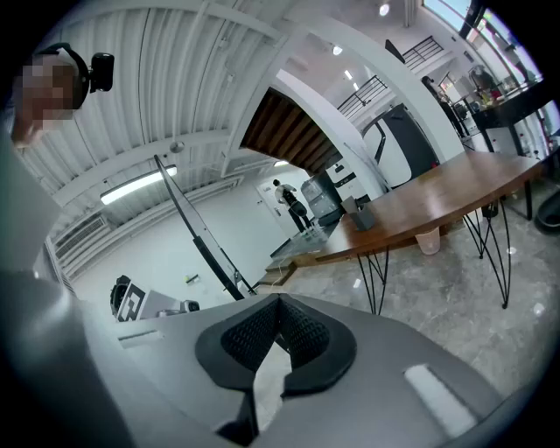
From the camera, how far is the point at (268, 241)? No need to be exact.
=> 353 centimetres
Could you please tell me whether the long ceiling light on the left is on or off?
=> Switched on
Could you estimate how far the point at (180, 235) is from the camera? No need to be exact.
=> 250 centimetres
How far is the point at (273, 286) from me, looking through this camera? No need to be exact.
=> 242 centimetres
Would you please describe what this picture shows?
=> A tilted fisheye view of a bright indoor workspace with a wooden table on thin black metal legs, a shiny grey floor, a white ribbed ceiling, a person standing in the background and a dark gripper in the foreground.
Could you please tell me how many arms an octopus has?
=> Eight arms
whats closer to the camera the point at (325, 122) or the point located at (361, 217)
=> The point located at (361, 217)
